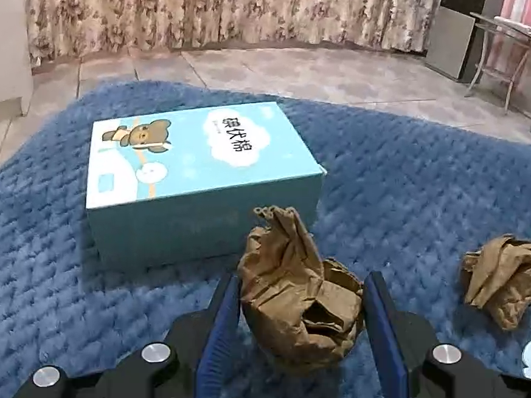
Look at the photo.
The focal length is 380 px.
1. To describe the brown paper bag seen at (301, 302) compared to the teal box seen at (176, 184) in real life, which word is accurate, smaller or bigger?
smaller
2. If held right in front of the wrist camera, which would block more of the view, the teal box seen at (176, 184) or the brown paper bag seen at (301, 302)?
the teal box
